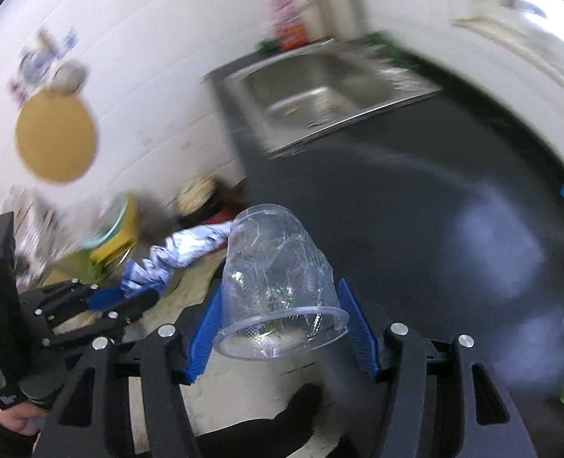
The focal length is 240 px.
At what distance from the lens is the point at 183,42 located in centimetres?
63.0

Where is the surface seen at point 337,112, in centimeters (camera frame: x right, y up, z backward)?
(17.5, 36.4, -67.4)

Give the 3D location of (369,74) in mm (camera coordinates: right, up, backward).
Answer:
(218, 385, -474)

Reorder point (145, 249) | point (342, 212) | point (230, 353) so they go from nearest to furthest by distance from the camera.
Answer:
point (230, 353), point (342, 212), point (145, 249)

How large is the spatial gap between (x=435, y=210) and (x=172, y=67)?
96.9 cm

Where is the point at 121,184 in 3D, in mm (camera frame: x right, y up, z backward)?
(-821, 223, -1004)

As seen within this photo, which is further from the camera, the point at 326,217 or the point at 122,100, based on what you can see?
the point at 122,100

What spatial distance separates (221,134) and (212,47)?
0.42 metres

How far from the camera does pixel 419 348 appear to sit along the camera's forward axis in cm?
6.2

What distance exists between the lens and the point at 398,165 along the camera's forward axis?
1.015ft

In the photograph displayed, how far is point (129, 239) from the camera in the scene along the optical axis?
35.03 inches

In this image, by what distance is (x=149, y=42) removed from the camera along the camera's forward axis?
0.57m

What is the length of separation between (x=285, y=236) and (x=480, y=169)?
34.8cm

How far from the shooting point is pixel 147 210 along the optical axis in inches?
46.56

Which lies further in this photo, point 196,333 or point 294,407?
point 294,407

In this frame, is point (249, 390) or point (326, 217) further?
point (249, 390)

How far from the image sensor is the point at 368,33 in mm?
489

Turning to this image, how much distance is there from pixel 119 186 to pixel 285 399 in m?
1.27

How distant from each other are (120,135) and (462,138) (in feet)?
3.84

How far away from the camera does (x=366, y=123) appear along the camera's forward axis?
1.211 ft

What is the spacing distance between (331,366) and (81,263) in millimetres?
1224

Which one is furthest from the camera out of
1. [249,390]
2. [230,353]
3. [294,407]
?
[249,390]

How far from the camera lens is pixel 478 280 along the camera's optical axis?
202 millimetres
